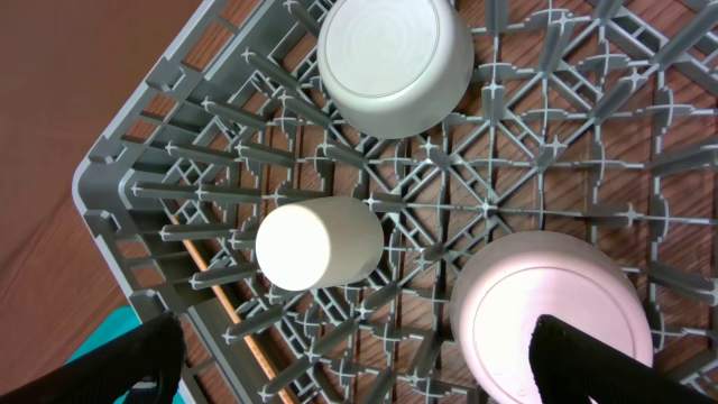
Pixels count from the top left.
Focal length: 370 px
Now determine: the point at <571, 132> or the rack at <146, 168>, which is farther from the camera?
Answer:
The rack at <146, 168>.
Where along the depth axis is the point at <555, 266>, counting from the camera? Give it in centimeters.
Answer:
Somewhere near 20.0 centimeters.
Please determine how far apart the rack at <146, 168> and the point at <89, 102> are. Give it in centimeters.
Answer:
Best guess: 18.3 centimeters.
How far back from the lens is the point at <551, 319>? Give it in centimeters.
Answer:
The camera is 8.9 centimeters from the point at <551, 319>.
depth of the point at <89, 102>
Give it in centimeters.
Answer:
Looks like 47.4 centimeters.
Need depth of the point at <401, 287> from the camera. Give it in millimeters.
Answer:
That's 316 millimeters.
